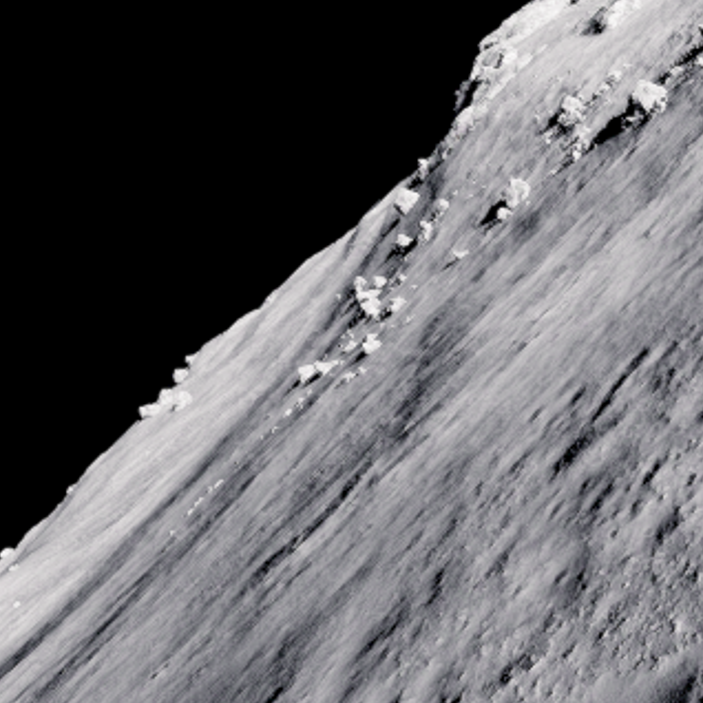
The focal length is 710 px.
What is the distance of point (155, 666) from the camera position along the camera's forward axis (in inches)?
778

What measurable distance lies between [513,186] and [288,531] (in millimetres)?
31200

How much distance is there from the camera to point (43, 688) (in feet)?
96.0

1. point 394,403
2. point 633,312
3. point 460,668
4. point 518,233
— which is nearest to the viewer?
point 460,668

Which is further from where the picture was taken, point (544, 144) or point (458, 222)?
point (458, 222)

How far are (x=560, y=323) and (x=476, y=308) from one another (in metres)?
9.79

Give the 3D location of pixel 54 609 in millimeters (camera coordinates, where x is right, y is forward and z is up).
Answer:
(-24447, 60870, -20498)

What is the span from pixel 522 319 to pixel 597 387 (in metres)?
8.08

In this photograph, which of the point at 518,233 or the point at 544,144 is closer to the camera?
the point at 518,233

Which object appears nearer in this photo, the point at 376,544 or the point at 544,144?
the point at 376,544

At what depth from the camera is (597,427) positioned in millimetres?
11758

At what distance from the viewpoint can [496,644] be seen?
29.8 feet

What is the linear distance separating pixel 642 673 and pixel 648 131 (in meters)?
29.0

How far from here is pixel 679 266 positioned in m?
15.2

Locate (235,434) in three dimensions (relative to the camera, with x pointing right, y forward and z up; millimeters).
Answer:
(-10717, 66284, -7109)

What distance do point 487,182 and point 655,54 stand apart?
651 inches

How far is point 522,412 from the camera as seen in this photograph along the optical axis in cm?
1489

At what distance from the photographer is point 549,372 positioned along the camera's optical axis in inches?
620

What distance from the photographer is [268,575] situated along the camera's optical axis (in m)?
18.8

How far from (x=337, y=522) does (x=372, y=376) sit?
1529 cm

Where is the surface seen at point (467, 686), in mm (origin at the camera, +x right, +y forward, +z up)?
(1281, 8846, -3680)

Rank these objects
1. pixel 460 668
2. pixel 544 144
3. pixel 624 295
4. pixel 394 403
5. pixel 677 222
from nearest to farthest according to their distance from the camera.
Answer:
pixel 460 668 → pixel 624 295 → pixel 677 222 → pixel 394 403 → pixel 544 144

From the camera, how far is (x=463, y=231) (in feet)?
173
